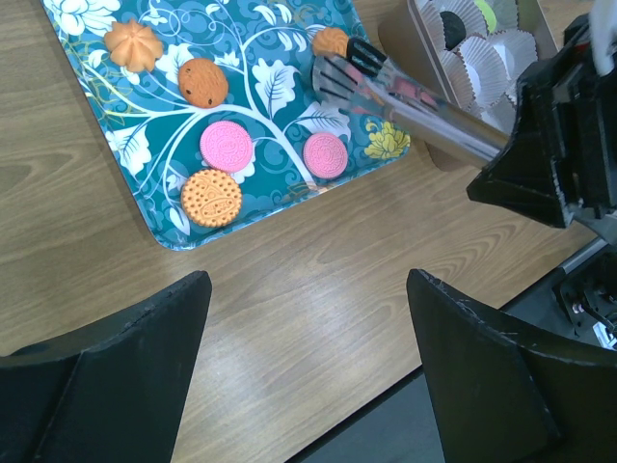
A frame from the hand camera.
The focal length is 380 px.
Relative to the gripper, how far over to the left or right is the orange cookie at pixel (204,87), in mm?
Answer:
left 87 mm
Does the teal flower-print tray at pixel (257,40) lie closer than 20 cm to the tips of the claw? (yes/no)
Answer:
no
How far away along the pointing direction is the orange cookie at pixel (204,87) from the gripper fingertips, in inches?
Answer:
8.5 in
